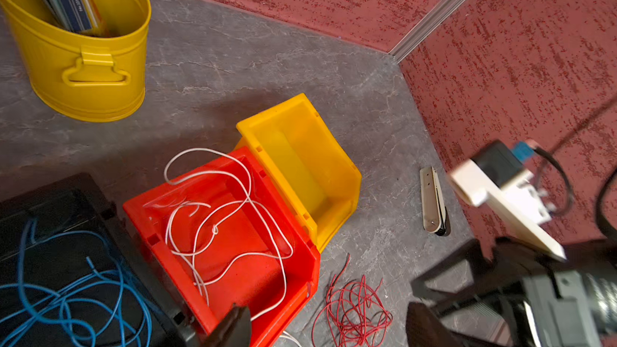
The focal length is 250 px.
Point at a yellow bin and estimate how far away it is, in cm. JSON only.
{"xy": [315, 174], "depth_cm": 40.8}
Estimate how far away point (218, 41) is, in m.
0.400
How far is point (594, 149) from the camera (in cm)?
52.4
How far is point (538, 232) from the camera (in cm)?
19.3
